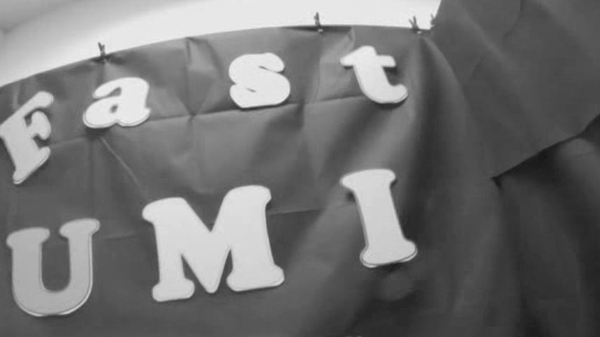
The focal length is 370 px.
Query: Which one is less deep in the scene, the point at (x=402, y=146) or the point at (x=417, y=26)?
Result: The point at (x=402, y=146).
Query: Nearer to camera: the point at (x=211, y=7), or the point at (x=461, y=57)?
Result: The point at (x=461, y=57).
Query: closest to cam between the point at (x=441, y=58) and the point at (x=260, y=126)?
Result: The point at (x=260, y=126).
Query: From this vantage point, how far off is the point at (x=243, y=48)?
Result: Roughly 131 centimetres.
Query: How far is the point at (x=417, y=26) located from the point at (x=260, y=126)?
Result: Roughly 94 centimetres.
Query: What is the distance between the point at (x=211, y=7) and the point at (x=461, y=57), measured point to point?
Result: Roughly 102 centimetres.
